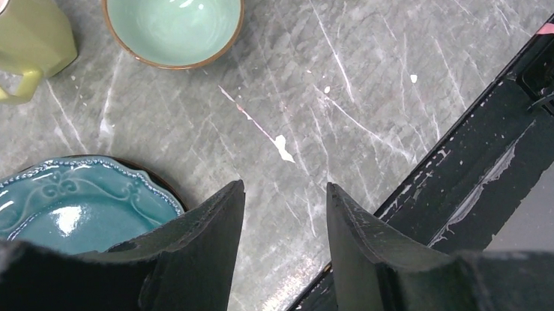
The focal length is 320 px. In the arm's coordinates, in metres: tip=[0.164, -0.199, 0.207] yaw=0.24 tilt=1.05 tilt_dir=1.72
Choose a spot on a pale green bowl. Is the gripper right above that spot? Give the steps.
Pale green bowl: pixel (173, 9)
Spot straight below the gripper: (262, 196)
Offset right in the image ≈ -0.095 m
Offset up in the image ≈ 0.181 m
Image right, in the arm's axes = (cos(yaw), sin(yaw)) = (cos(0.24), sin(0.24)) = (0.971, 0.238)
Image up, in the arm's axes = (-sin(yaw), cos(yaw)) = (-0.238, 0.971)
Move = offset right * image right + offset up * image up = -0.095 * (0.971, 0.238) + 0.181 * (-0.238, 0.971) = (-0.135, 0.153) m
New position = tip + move = (0.164, -0.199) + (-0.135, 0.153) = (0.029, -0.046) m
Distance to move = sqrt((-0.135)^2 + 0.153^2) = 0.204 m
Lined up (within 0.02 m)? 0.204 >= 0.02, so no
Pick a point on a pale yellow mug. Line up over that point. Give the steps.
Pale yellow mug: pixel (28, 44)
Spot straight below the gripper: (262, 196)
Offset right in the image ≈ -0.191 m
Offset up in the image ≈ 0.114 m
Image right, in the arm's axes = (cos(yaw), sin(yaw)) = (cos(0.24), sin(0.24)) = (0.971, 0.238)
Image up, in the arm's axes = (-sin(yaw), cos(yaw)) = (-0.238, 0.971)
Move = offset right * image right + offset up * image up = -0.191 * (0.971, 0.238) + 0.114 * (-0.238, 0.971) = (-0.213, 0.065) m
New position = tip + move = (0.164, -0.199) + (-0.213, 0.065) = (-0.049, -0.134) m
Distance to move = sqrt((-0.213)^2 + 0.065^2) = 0.223 m
Lined up before moving (within 0.02 m)? 0.223 >= 0.02, so no
